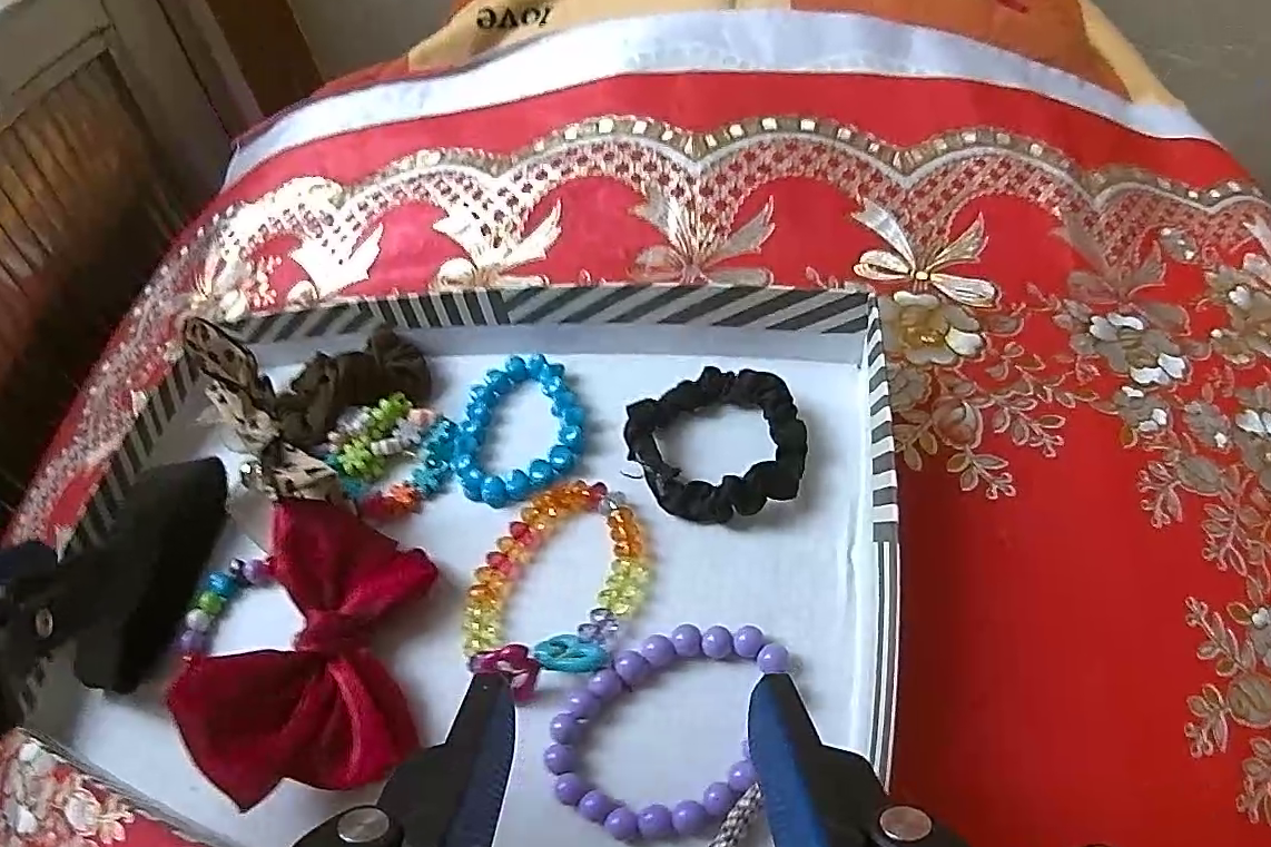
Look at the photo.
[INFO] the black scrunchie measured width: 58 mm
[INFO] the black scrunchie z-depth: 218 mm
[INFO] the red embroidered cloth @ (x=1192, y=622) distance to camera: 174 mm
